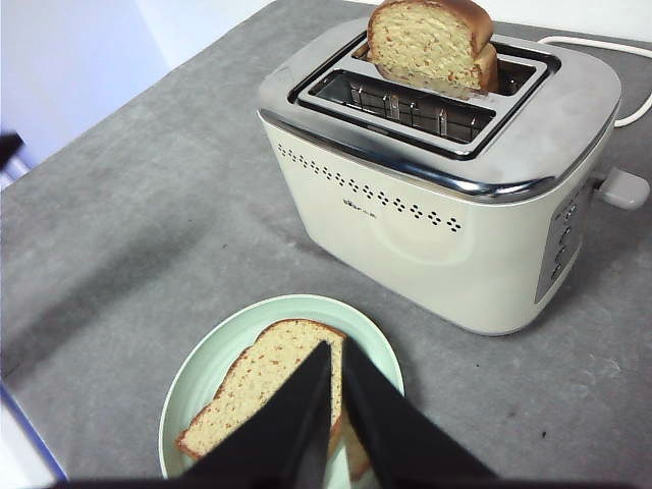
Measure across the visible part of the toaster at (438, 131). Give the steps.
True span ≈ 28.5 cm
Opposite edges: (329, 29), (575, 259)
Apparent span = sqrt((575 - 329)^2 + (259 - 29)^2) = 337 px
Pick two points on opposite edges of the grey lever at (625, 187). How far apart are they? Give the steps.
True span ≈ 2.5 cm
Opposite edges: (616, 206), (632, 174)
Apparent span = sqrt((632 - 616)^2 + (206 - 174)^2) = 36 px
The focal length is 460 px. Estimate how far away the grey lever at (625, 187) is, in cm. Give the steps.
Depth = focal length * true span / apparent span = 460 * 2.5 / 36 = 31.9 cm
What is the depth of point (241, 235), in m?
0.538
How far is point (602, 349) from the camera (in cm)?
36.6
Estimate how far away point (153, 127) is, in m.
0.739
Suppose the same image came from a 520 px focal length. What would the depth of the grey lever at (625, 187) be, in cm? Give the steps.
Depth = focal length * true span / apparent span = 520 * 2.5 / 36 = 36.1 cm
